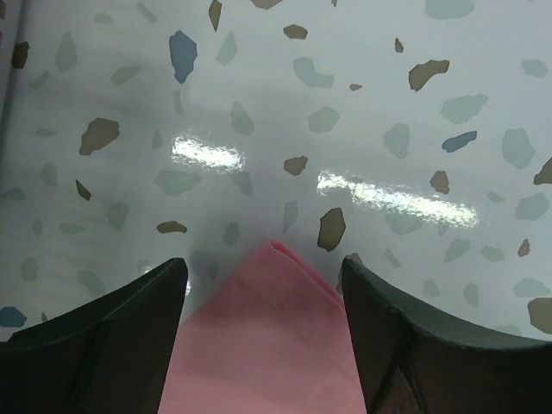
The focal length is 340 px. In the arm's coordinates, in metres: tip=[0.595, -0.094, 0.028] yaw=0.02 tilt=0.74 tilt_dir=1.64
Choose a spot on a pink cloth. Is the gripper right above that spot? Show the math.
Pink cloth: pixel (265, 348)
Where the gripper would land: (265, 259)
Offset right in the picture ~ 0.000 m
Offset up in the picture ~ -0.045 m
Picture right, in the arm's axes = (cos(yaw), sin(yaw)) = (cos(0.02), sin(0.02)) = (1.000, 0.020)
Picture up, in the arm's axes = (-sin(yaw), cos(yaw)) = (-0.020, 1.000)
Move = offset right * picture right + offset up * picture up = 0.000 * (1.000, 0.020) + (-0.045) * (-0.020, 1.000) = (0.001, -0.045) m
Target = tip + move = (0.595, -0.094) + (0.001, -0.045) = (0.596, -0.139) m
Distance to move = sqrt(0.001**2 + (-0.045)**2) = 0.045 m
Lined up (within 0.02 m)? 0.045 >= 0.02, so no
